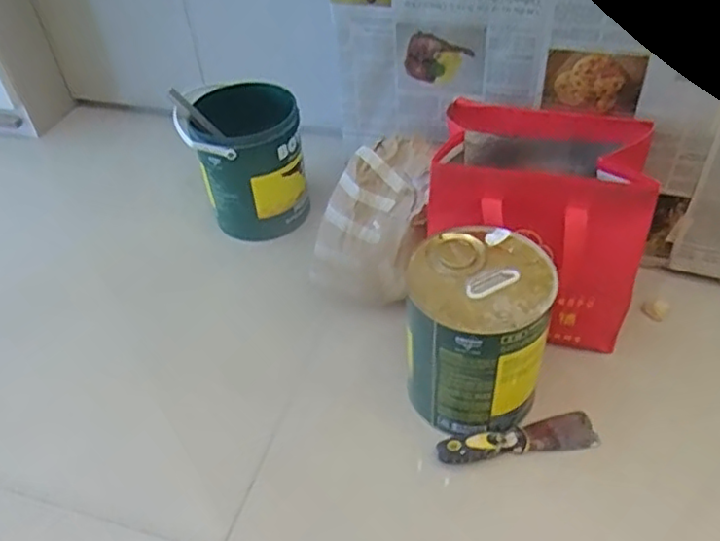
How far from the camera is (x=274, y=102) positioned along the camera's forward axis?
101.4 cm

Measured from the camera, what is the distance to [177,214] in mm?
1103

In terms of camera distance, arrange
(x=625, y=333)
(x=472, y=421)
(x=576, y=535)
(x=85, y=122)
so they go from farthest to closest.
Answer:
(x=85, y=122)
(x=625, y=333)
(x=472, y=421)
(x=576, y=535)

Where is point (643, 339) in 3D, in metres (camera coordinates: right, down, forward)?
(0.377, 0.091, 0.864)

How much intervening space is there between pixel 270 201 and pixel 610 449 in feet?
1.94

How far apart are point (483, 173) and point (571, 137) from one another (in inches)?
5.93

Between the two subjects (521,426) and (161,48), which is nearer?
(521,426)

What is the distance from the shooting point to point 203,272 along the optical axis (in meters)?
1.06

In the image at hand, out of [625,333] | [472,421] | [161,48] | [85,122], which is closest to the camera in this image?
[472,421]

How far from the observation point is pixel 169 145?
44.72 inches

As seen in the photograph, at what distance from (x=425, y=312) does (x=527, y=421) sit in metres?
0.22

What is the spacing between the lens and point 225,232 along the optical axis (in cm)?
106.4

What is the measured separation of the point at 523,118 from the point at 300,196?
38.1 cm

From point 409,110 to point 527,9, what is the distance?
0.20 meters

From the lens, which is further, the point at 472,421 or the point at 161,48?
the point at 161,48

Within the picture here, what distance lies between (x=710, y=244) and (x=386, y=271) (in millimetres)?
444

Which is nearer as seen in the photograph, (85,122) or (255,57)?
(85,122)

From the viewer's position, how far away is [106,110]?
4.312ft

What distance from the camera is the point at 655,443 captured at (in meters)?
0.76

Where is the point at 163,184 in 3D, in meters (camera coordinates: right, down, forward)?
(-0.341, -0.150, 1.131)

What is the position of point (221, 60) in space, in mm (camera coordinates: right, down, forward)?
(-347, -525, 1629)

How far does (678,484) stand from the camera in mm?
727

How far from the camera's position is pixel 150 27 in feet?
5.06
